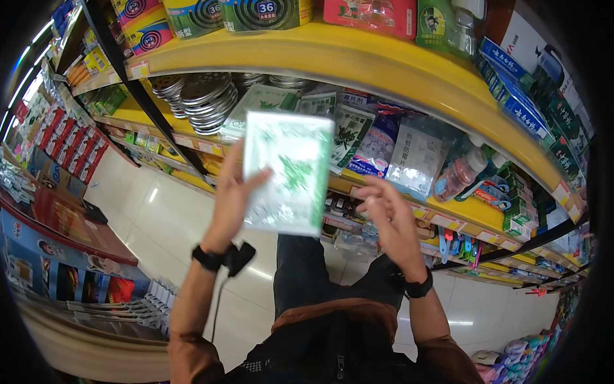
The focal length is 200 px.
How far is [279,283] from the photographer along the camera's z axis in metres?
0.511

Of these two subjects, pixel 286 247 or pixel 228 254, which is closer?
pixel 228 254

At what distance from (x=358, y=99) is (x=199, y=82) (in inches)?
15.68

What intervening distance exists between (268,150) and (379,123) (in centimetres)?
27.2

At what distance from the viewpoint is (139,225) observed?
1.113 meters

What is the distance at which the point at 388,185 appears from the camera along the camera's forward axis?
29.2cm

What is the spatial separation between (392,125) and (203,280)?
487mm

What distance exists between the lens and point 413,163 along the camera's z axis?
385mm

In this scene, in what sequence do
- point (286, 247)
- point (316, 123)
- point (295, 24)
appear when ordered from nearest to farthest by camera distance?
point (295, 24), point (316, 123), point (286, 247)

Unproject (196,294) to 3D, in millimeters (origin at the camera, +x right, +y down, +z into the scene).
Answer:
(-174, 164, 251)

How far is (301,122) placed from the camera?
0.941 ft

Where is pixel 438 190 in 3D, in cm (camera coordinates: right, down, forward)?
(28.4, -0.2, 36.1)

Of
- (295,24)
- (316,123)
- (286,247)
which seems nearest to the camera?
(295,24)

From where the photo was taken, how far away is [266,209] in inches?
12.30

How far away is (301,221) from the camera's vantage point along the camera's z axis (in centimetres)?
32.2

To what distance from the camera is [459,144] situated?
0.328 m

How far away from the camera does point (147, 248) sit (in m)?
1.015

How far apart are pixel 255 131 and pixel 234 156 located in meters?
0.049

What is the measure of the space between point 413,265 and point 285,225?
21.2cm

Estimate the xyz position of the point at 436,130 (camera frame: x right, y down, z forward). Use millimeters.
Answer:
(299, -139, 372)

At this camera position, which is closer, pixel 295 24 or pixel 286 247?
pixel 295 24

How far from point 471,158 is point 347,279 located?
35.05 inches
